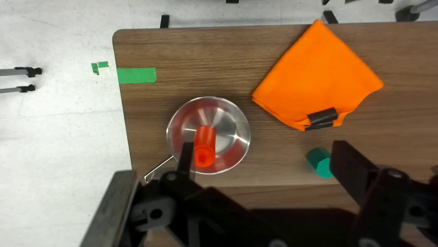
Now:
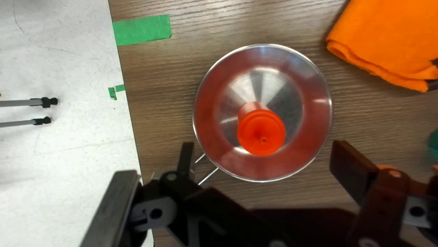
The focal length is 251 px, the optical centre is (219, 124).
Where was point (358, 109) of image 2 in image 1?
[268, 135]
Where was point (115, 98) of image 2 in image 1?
[97, 74]
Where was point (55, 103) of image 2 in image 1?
[39, 72]
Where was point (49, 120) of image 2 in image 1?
[33, 88]
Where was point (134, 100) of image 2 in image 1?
[129, 118]
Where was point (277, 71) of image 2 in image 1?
[221, 110]
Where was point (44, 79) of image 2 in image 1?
[28, 49]
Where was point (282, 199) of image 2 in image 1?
[220, 183]
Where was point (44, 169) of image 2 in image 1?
[29, 131]
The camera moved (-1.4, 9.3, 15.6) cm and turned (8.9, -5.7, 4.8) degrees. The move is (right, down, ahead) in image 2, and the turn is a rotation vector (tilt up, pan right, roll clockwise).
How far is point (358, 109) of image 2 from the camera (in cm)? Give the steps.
In image 1: (268, 135)
Lens distortion: small
Without the rotation = (268, 135) rotated by (-8.9, 5.7, -4.8) degrees = (298, 170)
Parallax in y = 170 - 109 = 61 px
Pixels from centre = 170 - 124 = 46 px
Depth = (focal length · move down - pixels from centre · move ahead) / parallax = (251 · 9.3 - 46 · 15.6) / 61 = (2334.3 - 717.6) / 61 = 1616.7 / 61 = 26.5 cm
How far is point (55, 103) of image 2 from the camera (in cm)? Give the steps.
In image 1: (39, 72)
Lens distortion: small
Without the rotation = (39, 72) rotated by (-8.9, 5.7, -4.8) degrees = (75, 127)
Parallax in y = 127 - 103 = 24 px
Pixels from centre = 127 - 124 = 3 px
Depth = (focal length · move down - pixels from centre · move ahead) / parallax = (251 · 9.3 - 3 · 15.6) / 24 = (2334.3 - 46.8) / 24 = 2287.5 / 24 = 95.3 cm
